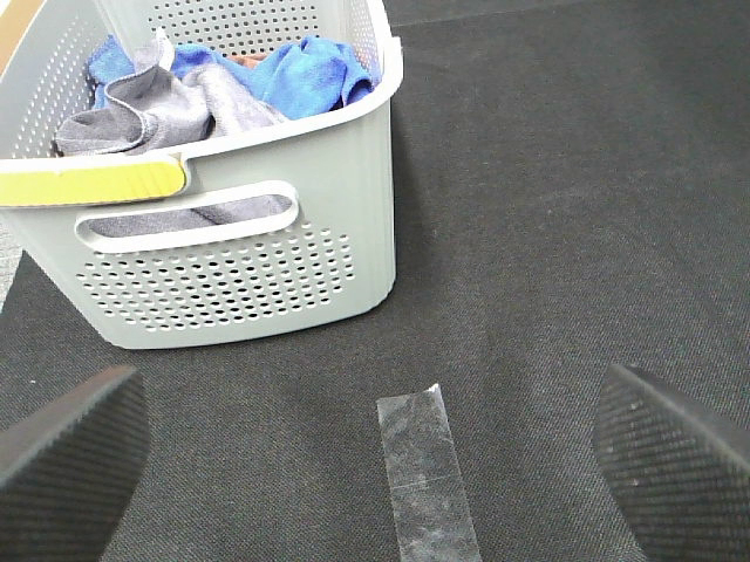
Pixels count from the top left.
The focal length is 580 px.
### Of two statements, 'the perforated grey basket near x=236, y=282 is left of the centre' and 'the perforated grey basket near x=236, y=282 is right of the centre', which is false, the first or the second?
A) the second
B) the first
A

### Drag the grey towel near x=165, y=98 horizontally toward the nearest side edge of the frame. Which of its sides is at the back, right or left?
A) left
B) right
B

### Rotating the image by a full turn, which half holds the grey towel near x=165, y=98, right or left?
A) right
B) left
B

